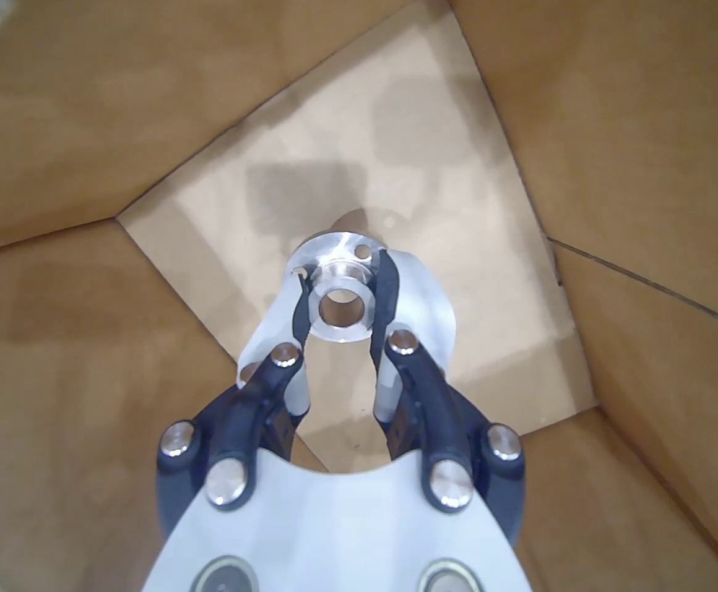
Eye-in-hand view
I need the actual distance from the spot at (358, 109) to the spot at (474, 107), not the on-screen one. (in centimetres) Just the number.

6

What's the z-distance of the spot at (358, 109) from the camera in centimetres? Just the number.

14

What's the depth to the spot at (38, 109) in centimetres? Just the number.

6

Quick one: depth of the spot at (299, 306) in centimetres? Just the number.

11

